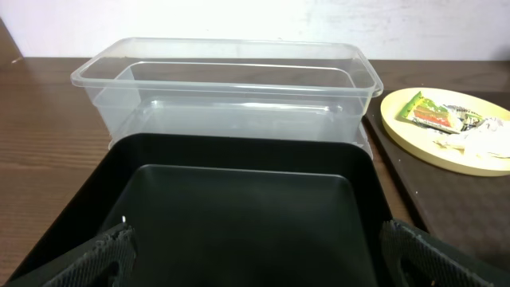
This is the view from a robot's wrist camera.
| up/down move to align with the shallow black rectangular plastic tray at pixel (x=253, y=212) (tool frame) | 101 mm down. |
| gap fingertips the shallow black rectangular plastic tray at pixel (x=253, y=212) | 164 mm. |
